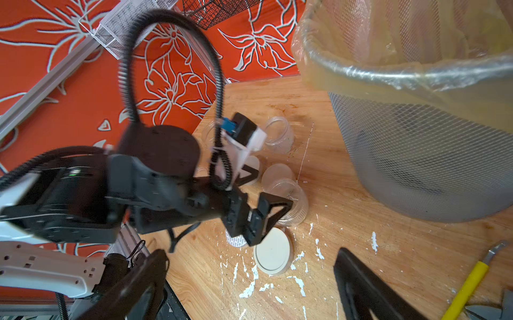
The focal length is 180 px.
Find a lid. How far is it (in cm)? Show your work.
Location: (273, 254)
Endpoints: (260, 269), (289, 238)
Size in pixels = sqrt((289 - 260)^2 + (269 - 238)^2) = 42 px
Real size ≈ 8.0 cm
Distance = focal length * real size / size in pixels = 180 * 8.0 / 42 = 34.3 cm
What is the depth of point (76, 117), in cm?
57.6
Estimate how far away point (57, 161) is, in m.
0.204
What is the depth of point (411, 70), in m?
0.105
